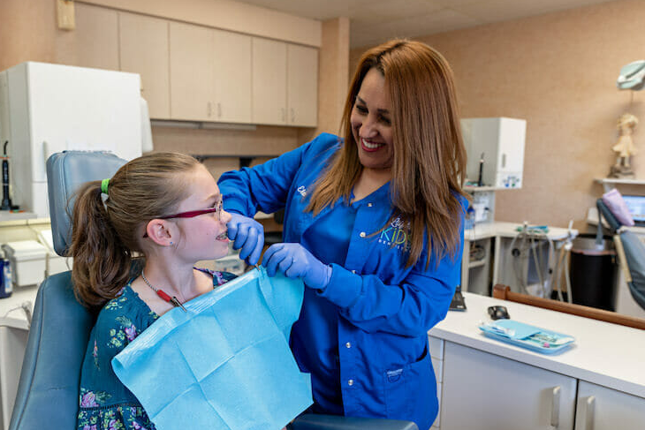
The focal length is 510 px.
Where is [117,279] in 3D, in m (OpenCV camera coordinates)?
(-0.45, 0.14, 1.09)

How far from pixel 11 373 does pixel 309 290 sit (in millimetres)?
1560

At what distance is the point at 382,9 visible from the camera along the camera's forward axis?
5.13m

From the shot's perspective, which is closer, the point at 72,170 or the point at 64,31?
the point at 72,170

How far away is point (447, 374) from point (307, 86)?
4.26 meters

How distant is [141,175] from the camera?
1031mm

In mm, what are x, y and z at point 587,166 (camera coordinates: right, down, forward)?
(2696, -494, 5215)

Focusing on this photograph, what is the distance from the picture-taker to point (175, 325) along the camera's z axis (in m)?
0.94

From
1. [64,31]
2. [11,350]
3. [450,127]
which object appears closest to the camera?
[450,127]

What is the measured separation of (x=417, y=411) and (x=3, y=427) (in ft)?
5.92

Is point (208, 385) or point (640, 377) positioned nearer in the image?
point (208, 385)

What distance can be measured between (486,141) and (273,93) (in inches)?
85.6

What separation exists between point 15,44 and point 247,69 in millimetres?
2008

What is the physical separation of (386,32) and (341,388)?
18.3 ft

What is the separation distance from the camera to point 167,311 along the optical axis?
1023 millimetres

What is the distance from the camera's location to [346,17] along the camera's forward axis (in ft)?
17.7

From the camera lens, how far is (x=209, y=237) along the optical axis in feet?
3.49

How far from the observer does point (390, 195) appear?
3.83ft

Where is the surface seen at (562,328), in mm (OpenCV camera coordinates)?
(875, 413, 1855)

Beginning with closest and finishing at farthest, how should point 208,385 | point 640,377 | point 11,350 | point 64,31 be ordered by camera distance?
point 208,385, point 640,377, point 11,350, point 64,31

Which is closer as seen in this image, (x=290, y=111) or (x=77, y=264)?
(x=77, y=264)

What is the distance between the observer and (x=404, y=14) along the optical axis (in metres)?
5.36

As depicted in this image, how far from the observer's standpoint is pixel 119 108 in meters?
2.68
